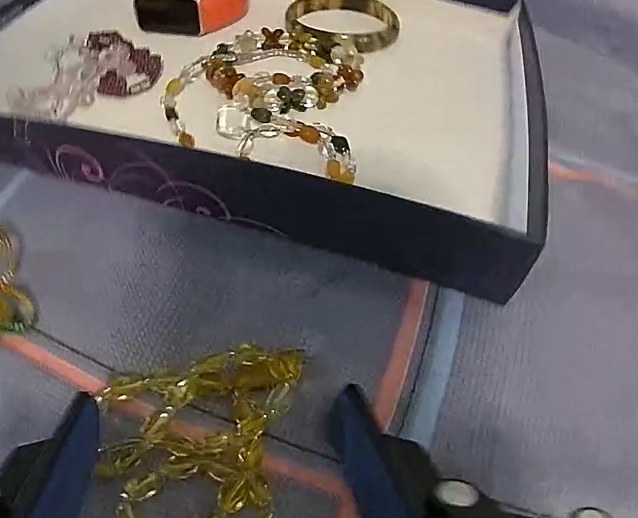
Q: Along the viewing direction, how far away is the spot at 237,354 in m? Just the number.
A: 0.134
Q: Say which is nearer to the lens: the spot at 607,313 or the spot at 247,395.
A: spot at 247,395
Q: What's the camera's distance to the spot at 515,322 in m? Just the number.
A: 0.145
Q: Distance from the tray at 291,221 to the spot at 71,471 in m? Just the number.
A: 0.097
